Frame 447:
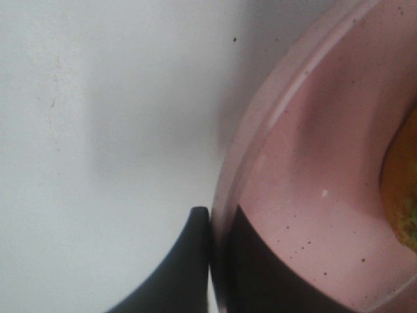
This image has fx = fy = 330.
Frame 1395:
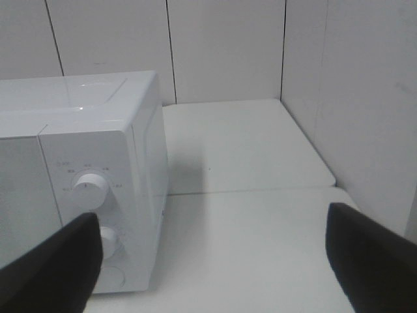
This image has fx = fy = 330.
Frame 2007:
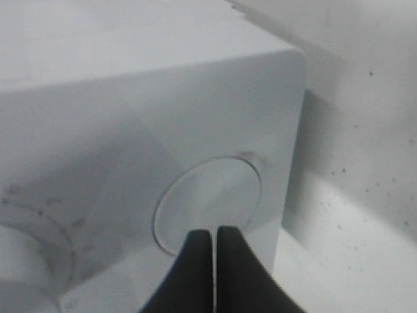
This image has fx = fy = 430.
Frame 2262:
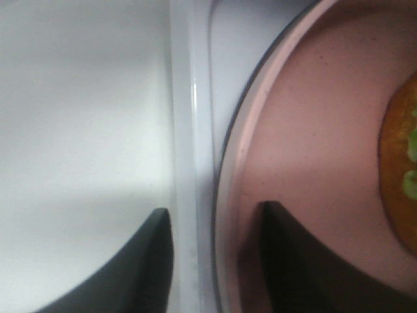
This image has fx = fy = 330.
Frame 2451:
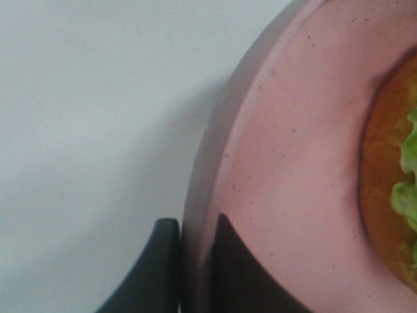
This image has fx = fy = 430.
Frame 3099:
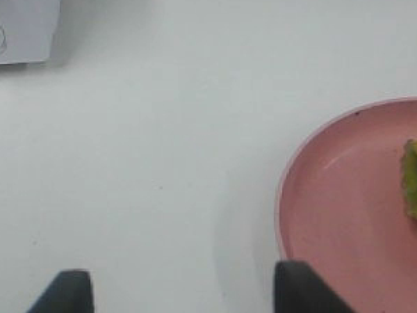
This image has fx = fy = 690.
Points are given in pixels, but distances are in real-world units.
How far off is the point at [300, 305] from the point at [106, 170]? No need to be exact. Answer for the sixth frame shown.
Close to 37 centimeters.
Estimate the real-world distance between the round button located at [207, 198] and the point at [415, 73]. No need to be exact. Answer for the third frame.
~6 centimeters
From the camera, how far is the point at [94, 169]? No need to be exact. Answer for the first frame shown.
Around 16 centimeters.
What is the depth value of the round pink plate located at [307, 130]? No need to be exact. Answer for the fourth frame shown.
The camera is 13 centimeters from the round pink plate located at [307, 130].
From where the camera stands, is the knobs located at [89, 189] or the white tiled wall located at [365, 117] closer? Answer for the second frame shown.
The knobs are nearer.
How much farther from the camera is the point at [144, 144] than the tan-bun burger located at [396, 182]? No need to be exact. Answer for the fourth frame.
My estimate is 3 centimeters.
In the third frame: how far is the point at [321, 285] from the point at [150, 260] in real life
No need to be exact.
Roughly 7 centimeters in a straight line.
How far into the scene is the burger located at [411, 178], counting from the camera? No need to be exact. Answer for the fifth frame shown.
About 15 centimeters from the camera.
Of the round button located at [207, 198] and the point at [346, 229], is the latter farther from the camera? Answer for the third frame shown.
yes
